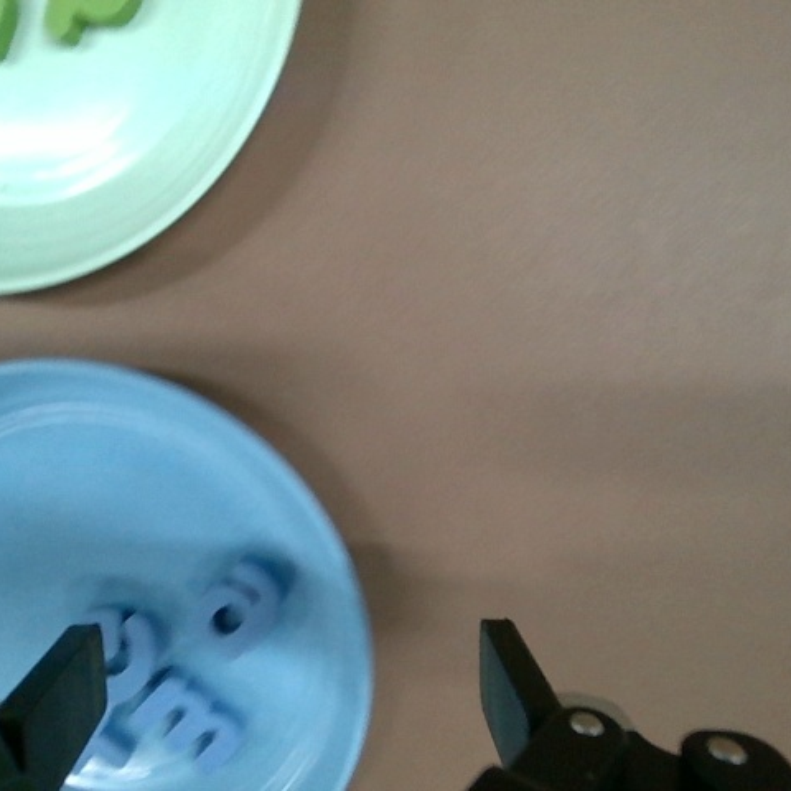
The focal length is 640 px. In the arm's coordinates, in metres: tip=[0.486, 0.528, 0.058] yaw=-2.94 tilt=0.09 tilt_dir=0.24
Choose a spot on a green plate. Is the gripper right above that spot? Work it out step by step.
Green plate: pixel (78, 149)
Spot straight below the gripper: (314, 563)
Offset right in the picture ≈ -0.077 m
Offset up in the picture ≈ 0.135 m
Picture right, in the arm's axes = (cos(yaw), sin(yaw)) = (cos(-2.94), sin(-2.94)) = (-0.980, -0.200)
Picture up, in the arm's axes = (-sin(yaw), cos(yaw)) = (0.200, -0.980)
Move = offset right * picture right + offset up * picture up = -0.077 * (-0.980, -0.200) + 0.135 * (0.200, -0.980) = (0.102, -0.117) m
New position = tip + move = (0.486, 0.528) + (0.102, -0.117) = (0.588, 0.411) m
Length of the move = sqrt(0.102^2 + (-0.117)^2) = 0.155 m
Lined up (within 0.02 m)? 0.155 >= 0.02, so no
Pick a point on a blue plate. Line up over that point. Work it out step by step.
Blue plate: pixel (20, 498)
Spot straight below the gripper: (314, 563)
Offset right in the picture ≈ -0.102 m
Offset up in the picture ≈ 0.019 m
Picture right, in the arm's axes = (cos(yaw), sin(yaw)) = (cos(-2.94), sin(-2.94)) = (-0.980, -0.200)
Picture up, in the arm's axes = (-sin(yaw), cos(yaw)) = (0.200, -0.980)
Move = offset right * picture right + offset up * picture up = -0.102 * (-0.980, -0.200) + 0.019 * (0.200, -0.980) = (0.104, 0.002) m
New position = tip + move = (0.486, 0.528) + (0.104, 0.002) = (0.590, 0.530) m
Length of the move = sqrt(0.104^2 + 0.002^2) = 0.104 m
Already lined up (within 0.02 m)? 0.104 >= 0.02, so no
